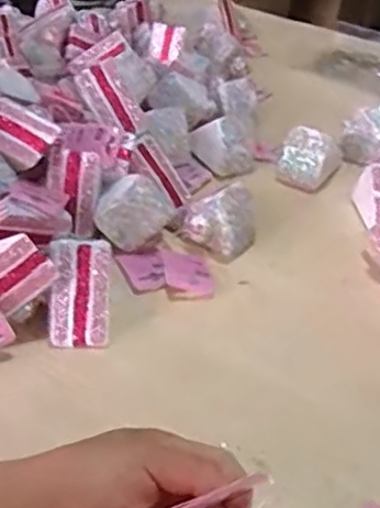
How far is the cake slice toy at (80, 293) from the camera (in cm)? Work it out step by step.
Edges: (82, 240), (77, 348)
Physical size ~ 9.1 cm
Size in the image = sqrt((82 - 77)**2 + (348 - 240)**2) = 108 px
Focal length ~ 670 px
Distance from the camera = focal length * physical size / size in the image = 670 * 9.1 / 108 = 56.5 cm
